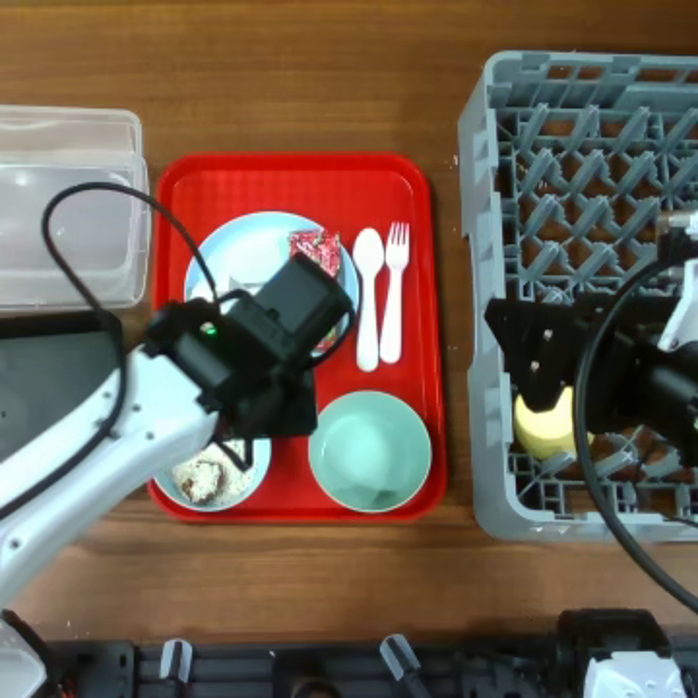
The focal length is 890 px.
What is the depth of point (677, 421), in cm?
48.8
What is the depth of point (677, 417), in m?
0.49
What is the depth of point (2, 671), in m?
0.59
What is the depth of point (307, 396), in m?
0.69
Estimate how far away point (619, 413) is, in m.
0.52
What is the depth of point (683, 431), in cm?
48.6
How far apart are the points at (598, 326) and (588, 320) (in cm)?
1.3
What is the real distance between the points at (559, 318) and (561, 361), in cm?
2.4
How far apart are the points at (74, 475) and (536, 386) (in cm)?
26.6
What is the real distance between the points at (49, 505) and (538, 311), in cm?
29.6
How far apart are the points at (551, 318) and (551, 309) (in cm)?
0.6
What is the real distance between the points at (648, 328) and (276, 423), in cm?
29.3
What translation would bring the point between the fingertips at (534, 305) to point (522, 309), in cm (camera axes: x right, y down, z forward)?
-2.5, 0.5, -5.8
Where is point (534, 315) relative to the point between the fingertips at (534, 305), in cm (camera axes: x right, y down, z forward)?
-2.2, 0.9, -7.0
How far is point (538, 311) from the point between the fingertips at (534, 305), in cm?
7.7
